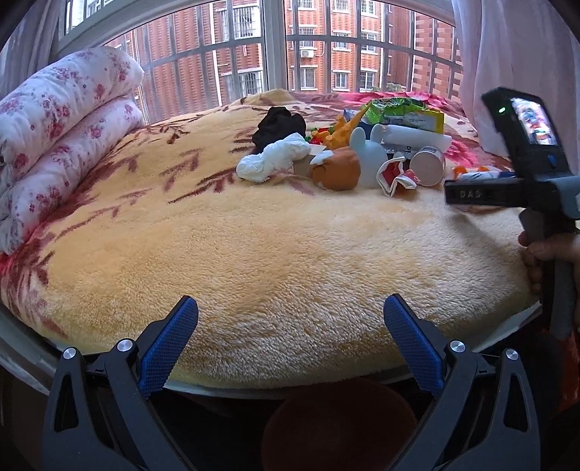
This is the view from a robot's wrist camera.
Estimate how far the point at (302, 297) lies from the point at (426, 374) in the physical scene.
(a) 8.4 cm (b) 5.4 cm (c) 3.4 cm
a
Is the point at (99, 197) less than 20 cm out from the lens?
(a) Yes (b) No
b
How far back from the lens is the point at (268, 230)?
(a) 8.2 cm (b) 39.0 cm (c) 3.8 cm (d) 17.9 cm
d
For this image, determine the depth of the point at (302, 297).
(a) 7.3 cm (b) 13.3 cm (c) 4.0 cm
b
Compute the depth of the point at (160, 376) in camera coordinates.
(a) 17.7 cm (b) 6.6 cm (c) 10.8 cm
b
